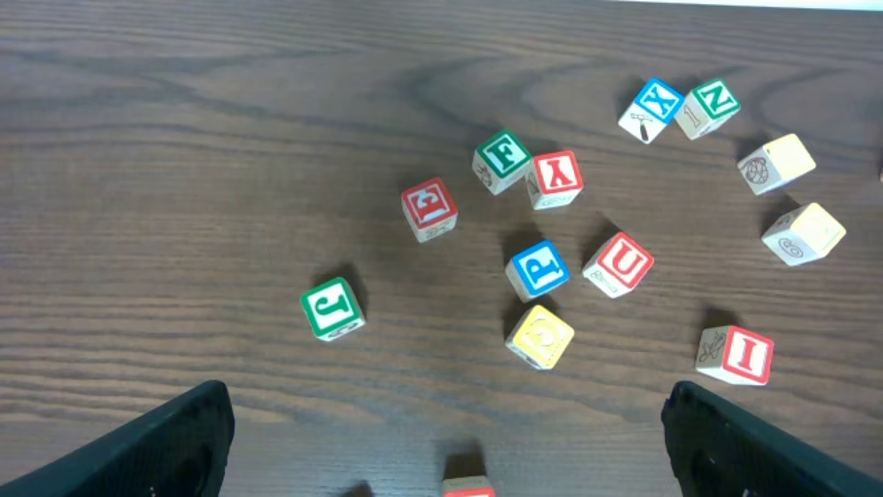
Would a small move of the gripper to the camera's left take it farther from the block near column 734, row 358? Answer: yes
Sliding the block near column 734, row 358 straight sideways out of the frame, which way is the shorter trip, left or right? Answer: right
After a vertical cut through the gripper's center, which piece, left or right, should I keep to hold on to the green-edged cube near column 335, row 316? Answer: left
